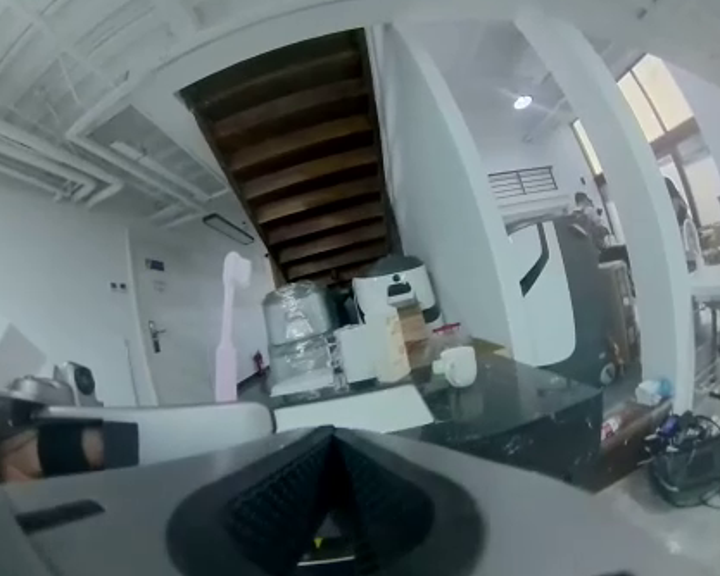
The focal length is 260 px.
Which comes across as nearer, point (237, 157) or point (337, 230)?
point (237, 157)

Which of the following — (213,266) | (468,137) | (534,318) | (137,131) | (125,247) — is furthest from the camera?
(213,266)

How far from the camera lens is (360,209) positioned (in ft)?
7.944

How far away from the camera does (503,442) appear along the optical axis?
0.320m

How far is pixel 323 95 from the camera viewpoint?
158.3 centimetres

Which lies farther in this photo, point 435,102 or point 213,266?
point 213,266

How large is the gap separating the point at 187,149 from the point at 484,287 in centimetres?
222.6

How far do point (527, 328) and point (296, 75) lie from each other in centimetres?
197.0

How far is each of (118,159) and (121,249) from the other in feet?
3.057

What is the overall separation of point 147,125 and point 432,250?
7.831 feet

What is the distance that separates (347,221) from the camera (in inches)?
94.96

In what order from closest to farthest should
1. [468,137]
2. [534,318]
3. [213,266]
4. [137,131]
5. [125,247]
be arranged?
1. [468,137]
2. [534,318]
3. [137,131]
4. [125,247]
5. [213,266]

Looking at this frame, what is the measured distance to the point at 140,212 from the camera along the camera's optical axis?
224.7cm

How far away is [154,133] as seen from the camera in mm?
1603

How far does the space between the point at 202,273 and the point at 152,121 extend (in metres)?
2.290

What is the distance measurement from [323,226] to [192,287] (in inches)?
75.87

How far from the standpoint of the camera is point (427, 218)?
1.769 metres

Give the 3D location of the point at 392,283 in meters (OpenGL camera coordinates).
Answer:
(0.212, 0.029, -1.687)

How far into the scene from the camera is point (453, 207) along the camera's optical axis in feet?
4.306

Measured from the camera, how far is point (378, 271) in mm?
1731

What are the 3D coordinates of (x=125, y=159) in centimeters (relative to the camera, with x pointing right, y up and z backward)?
(-174.6, 100.3, -144.3)

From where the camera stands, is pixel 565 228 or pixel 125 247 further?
pixel 125 247

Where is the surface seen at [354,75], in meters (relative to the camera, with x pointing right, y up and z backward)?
(-0.020, 1.488, -1.553)
